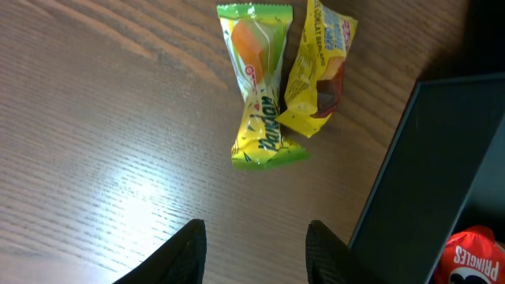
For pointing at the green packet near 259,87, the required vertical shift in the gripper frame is up.
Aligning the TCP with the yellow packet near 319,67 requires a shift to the right.
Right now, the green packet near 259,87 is 4.2 inches from the gripper tips.
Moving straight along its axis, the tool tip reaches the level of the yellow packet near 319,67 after 4.7 inches.
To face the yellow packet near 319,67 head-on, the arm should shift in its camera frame up.
